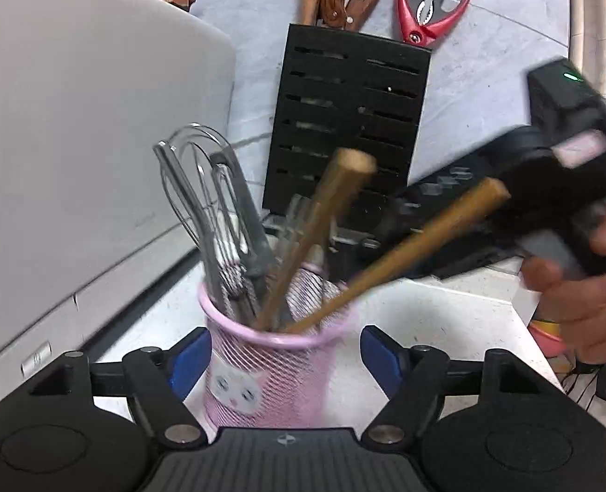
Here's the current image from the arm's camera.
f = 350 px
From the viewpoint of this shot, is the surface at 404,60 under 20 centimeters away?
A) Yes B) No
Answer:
B
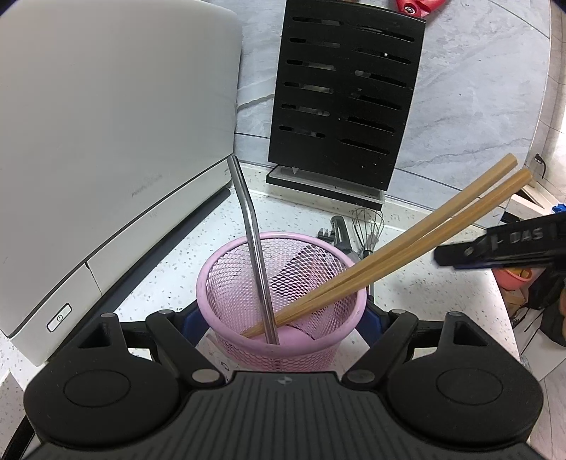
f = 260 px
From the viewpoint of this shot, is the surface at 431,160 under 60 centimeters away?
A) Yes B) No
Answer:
A
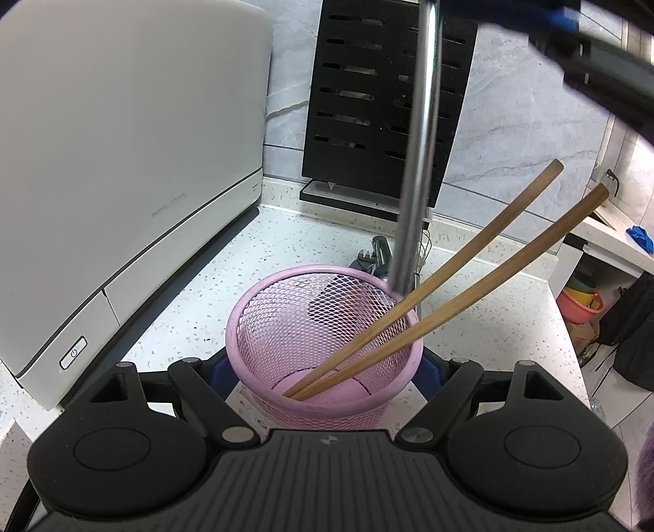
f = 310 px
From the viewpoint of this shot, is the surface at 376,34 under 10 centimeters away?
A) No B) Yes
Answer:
A
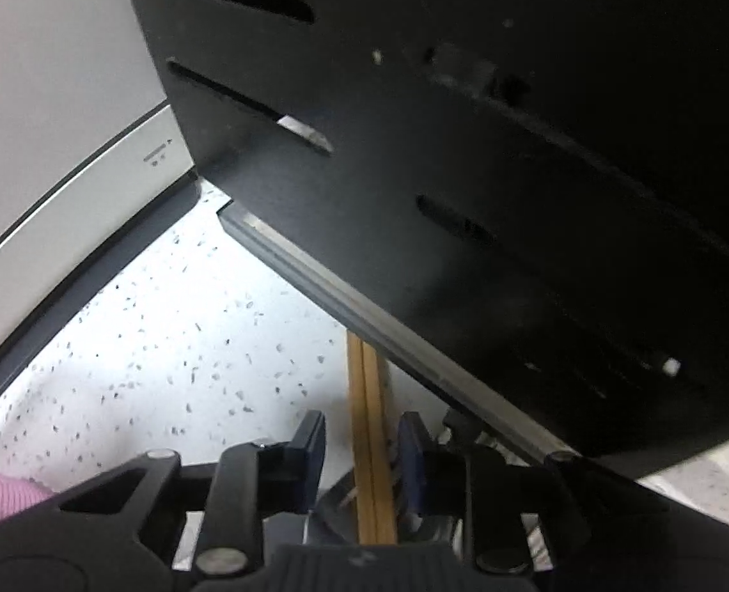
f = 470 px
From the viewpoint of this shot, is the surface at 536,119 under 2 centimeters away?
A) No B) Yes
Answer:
A
